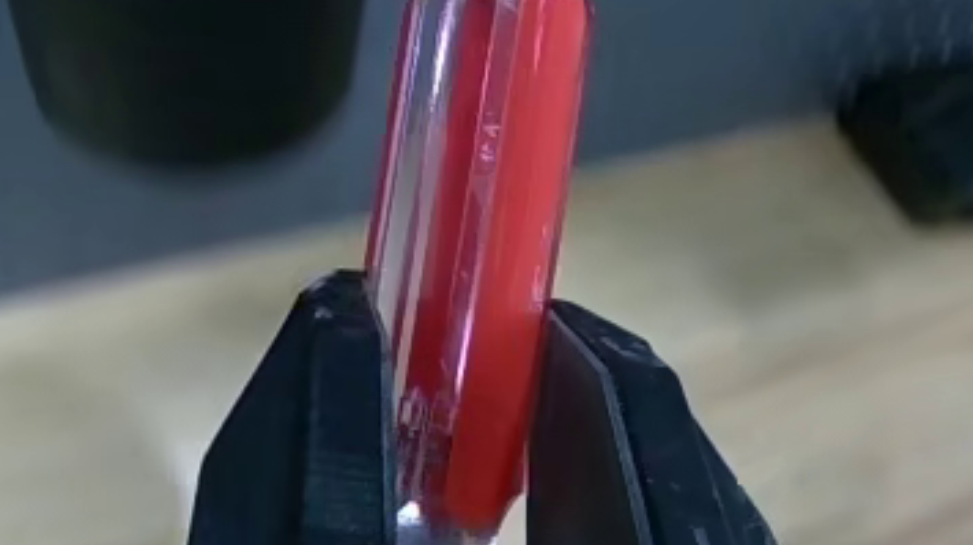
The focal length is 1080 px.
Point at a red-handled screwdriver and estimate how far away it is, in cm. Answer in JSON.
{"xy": [472, 269], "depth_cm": 11.9}
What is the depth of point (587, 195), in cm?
48.8
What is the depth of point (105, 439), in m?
0.385
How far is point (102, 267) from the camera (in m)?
0.384
